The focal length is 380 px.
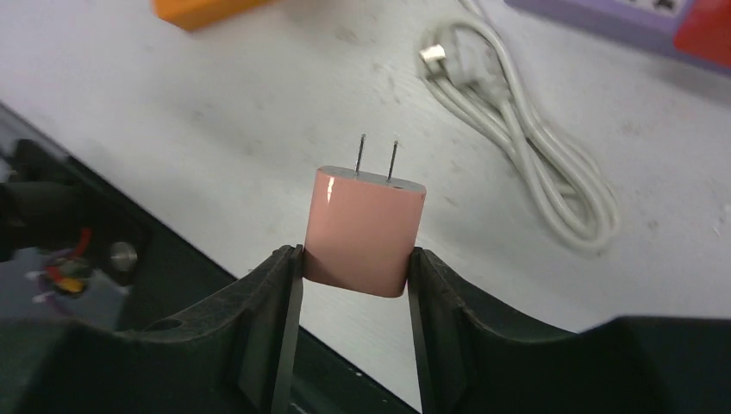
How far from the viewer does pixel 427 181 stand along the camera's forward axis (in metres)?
0.276

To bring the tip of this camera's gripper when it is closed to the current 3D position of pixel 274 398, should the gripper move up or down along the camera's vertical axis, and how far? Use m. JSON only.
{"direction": "down", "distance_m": 0.034}

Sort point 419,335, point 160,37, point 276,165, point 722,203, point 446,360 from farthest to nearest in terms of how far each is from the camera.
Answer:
point 160,37, point 276,165, point 722,203, point 419,335, point 446,360

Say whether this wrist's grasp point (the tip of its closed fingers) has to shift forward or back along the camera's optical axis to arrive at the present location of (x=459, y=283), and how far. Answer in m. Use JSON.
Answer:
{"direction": "back", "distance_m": 0.048}

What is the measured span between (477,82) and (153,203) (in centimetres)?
31.2

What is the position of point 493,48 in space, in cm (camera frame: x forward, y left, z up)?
(23.0, -8.1, 9.7)

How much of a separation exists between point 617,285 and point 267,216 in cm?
26.4

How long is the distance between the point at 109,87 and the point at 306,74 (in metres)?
0.217

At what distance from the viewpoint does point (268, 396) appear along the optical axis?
9.4 cm

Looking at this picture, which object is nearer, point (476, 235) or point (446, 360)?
point (446, 360)

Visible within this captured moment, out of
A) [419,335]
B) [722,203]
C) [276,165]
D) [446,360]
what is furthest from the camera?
[276,165]

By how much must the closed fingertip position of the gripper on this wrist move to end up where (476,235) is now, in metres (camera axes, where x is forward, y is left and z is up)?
(0.119, -0.084, -0.002)

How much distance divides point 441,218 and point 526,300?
0.081m

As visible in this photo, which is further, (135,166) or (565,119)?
(135,166)

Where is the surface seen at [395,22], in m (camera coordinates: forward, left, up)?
(0.273, -0.024, 0.135)

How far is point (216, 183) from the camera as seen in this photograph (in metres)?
0.334

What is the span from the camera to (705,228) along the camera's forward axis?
225 mm

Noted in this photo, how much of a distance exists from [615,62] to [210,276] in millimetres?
354

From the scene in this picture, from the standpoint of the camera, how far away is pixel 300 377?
12.53 inches

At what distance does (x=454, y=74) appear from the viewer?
0.763ft

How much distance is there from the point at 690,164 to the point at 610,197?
57 mm

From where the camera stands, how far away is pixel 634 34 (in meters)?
0.213

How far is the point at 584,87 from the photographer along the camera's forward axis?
239 mm

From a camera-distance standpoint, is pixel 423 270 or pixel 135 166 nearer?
pixel 423 270

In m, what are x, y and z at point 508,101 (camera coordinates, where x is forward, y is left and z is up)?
(0.233, -0.091, 0.066)

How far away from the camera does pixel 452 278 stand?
0.346 ft

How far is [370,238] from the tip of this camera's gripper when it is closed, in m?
0.018
